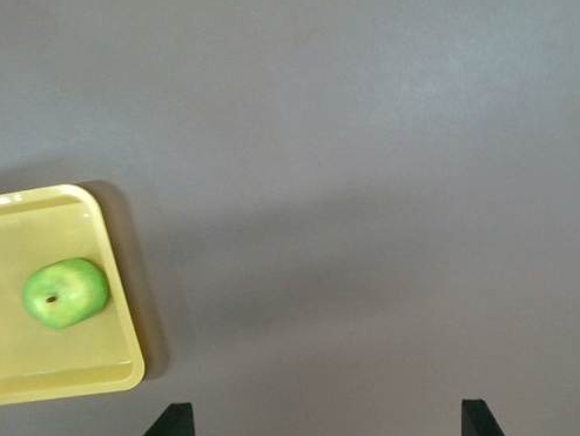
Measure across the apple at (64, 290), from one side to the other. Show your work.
Physical size: about 7.3 cm
Edges: (53, 263), (78, 322)
Size in pixels = sqrt((78 - 53)^2 + (322 - 263)^2) = 64 px
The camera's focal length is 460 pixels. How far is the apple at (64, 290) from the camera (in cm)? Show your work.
Distance from the camera = focal length * physical size / size in pixels = 460 * 7.3 / 64 = 52.5 cm
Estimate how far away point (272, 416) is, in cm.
59.8
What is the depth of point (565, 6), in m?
0.457
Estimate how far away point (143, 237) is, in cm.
55.2
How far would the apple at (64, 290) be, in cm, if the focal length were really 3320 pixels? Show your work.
Distance from the camera = focal length * physical size / size in pixels = 3320 * 7.3 / 64 = 378.7 cm
